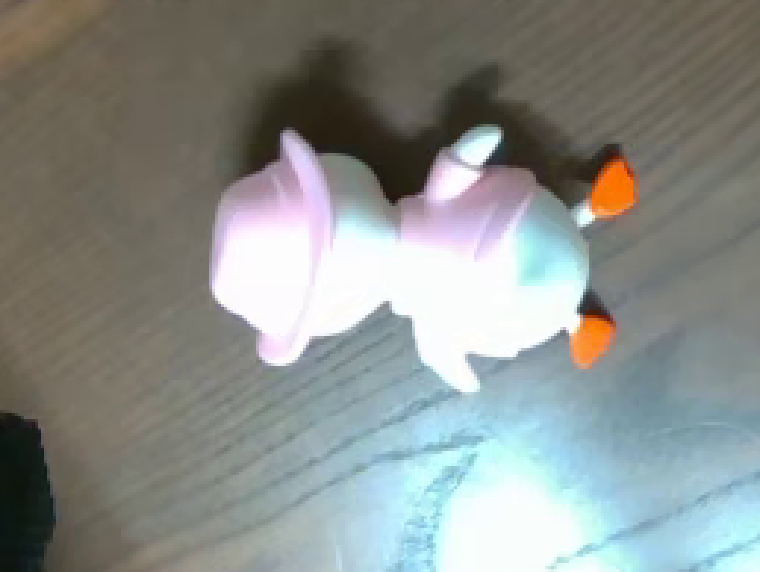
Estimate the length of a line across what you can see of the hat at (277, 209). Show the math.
True size ≈ 5.3 cm
Edge pixels: (252, 323), (294, 133)
Size in the image = √((294 − 252)² + (323 − 133)²) = 195 px
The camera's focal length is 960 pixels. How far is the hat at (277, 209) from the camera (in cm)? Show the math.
Distance = focal length × true size ÷ size in the image = 960 × 5.3 ÷ 195 = 26.1 cm
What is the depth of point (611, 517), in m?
0.313
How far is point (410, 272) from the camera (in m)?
0.267
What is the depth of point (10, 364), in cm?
31.4
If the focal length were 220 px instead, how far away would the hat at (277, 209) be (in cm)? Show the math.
Distance = focal length × true size ÷ size in the image = 220 × 5.3 ÷ 195 = 6.0 cm
